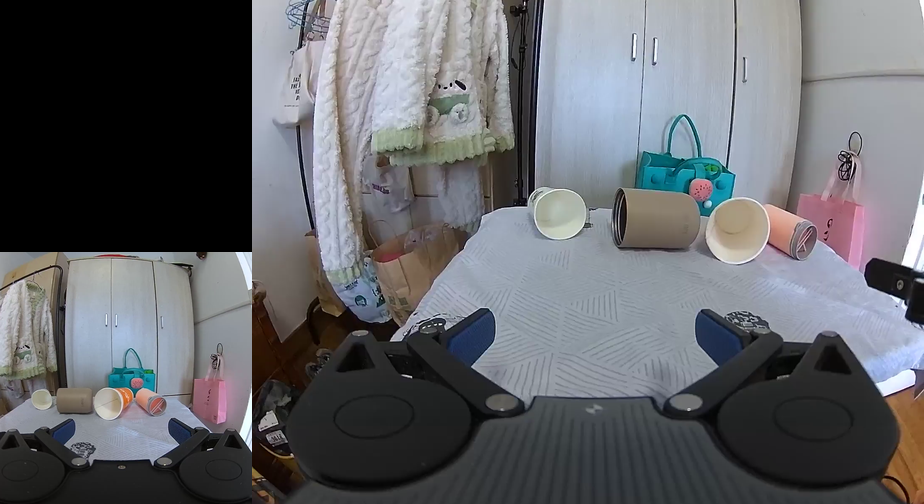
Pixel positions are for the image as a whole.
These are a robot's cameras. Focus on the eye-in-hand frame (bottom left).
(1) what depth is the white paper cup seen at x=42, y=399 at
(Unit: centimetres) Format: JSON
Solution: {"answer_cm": 42.6}
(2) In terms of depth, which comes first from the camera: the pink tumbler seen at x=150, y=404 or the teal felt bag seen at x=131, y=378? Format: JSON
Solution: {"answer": "pink tumbler"}
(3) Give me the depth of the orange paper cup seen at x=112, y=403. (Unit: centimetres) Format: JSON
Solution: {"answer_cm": 39.3}
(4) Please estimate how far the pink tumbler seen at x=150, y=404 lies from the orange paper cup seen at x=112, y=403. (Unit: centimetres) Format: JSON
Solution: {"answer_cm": 10.7}
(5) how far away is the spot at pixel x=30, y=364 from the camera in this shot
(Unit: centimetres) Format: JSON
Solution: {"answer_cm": 70.4}
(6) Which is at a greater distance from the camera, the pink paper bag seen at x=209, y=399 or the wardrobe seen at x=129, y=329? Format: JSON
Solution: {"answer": "wardrobe"}
